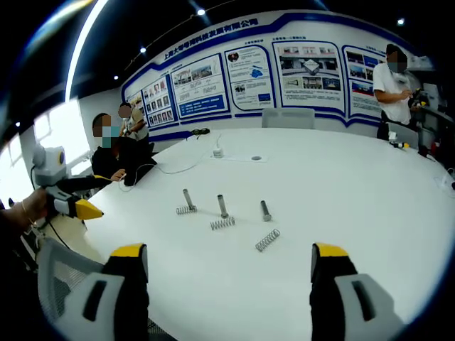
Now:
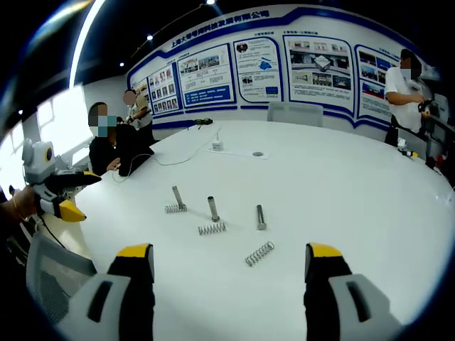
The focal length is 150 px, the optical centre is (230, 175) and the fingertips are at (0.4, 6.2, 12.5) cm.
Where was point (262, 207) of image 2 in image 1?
[265, 202]
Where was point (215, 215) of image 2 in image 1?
[224, 212]
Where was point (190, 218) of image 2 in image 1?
[201, 217]
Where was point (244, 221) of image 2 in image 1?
[251, 214]
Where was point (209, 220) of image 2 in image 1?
[219, 217]
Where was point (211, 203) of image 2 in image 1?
[221, 201]
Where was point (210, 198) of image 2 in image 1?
[219, 196]
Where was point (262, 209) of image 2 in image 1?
[266, 204]
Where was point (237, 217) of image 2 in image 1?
[244, 211]
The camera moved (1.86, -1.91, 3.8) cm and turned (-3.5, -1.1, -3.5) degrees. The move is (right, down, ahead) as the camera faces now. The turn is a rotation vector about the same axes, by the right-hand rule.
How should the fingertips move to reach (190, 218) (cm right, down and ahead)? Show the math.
In image 1: (201, 217)
Lens distortion: small
With the camera's turn undone = (201, 217) rotated by (3.5, 1.1, 3.5) degrees = (202, 205)
Shift in y = 205 - 218 = -13 px
Pixels from centre = 205 - 175 = 30 px
Depth = (focal length · move down - pixels from centre · move ahead) / shift = (150 · (-1.91) - 30 · 3.8) / (-13) = (-286.5 - 114) / (-13) = -400.5 / (-13) = 30.8 cm
Right of the camera ≈ -8.5 cm
Down from the camera ≈ 9.3 cm
Offset = (right, down, depth) - fingertips = (-8.5, 9.3, 30.8) - (0.4, 6.2, 12.5) = (-8.9, 3.1, 18.3) cm
If I closed now, would that point be between the fingertips? no
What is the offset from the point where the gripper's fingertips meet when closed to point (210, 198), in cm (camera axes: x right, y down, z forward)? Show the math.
In image 1: (219, 196)
Lens distortion: small
With the camera's turn undone = (219, 196) rotated by (3.5, 1.1, 3.5) degrees = (221, 186)
Shift in y = 186 - 198 = -12 px
Pixels from centre = 186 - 175 = 11 px
Depth = (focal length · move down - pixels from centre · move ahead) / shift = (150 · (-1.91) - 11 · 3.8) / (-12) = (-286.5 - 41.8) / (-12) = -328.3 / (-12) = 27.4 cm
Right of the camera = (x - centre x) · depth / focal length = (210 - 230) · 27.4 / 150 = -3.7 cm
Down from the camera = (y - centre y) · depth / focal length = (198 - 175) · 27.4 / 150 = 4.2 cm
Offset = (right, down, depth) - fingertips = (-3.7, 4.2, 27.4) - (0.4, 6.2, 12.5) = (-4.1, -2.0, 14.9) cm
If I closed now, would that point be between the fingertips? no
